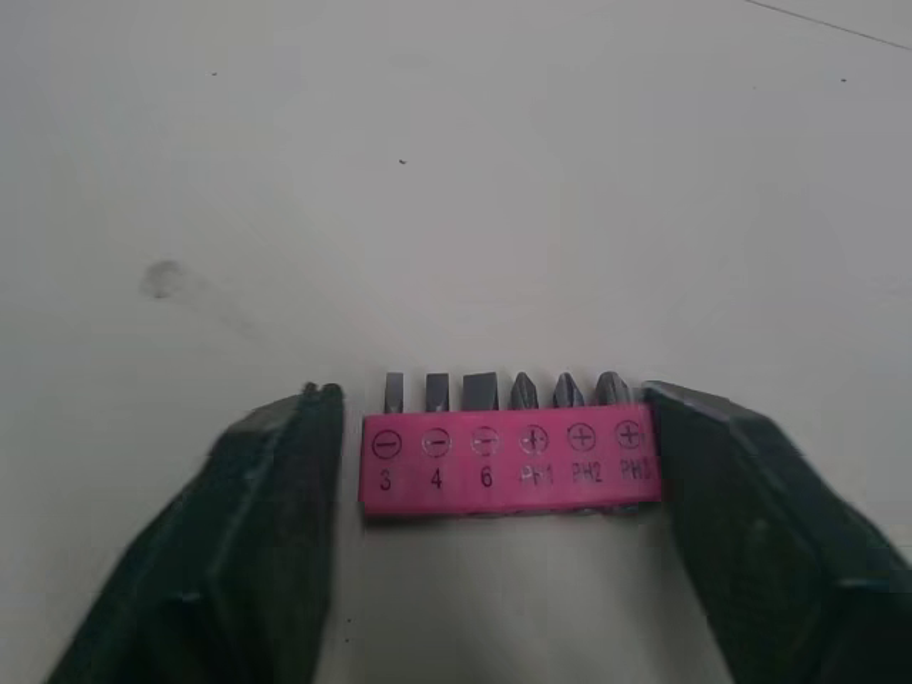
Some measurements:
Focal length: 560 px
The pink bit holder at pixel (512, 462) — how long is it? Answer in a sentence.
I'd put the pink bit holder at pixel (512, 462) at 4.7 cm.

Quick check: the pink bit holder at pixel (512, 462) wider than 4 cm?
no

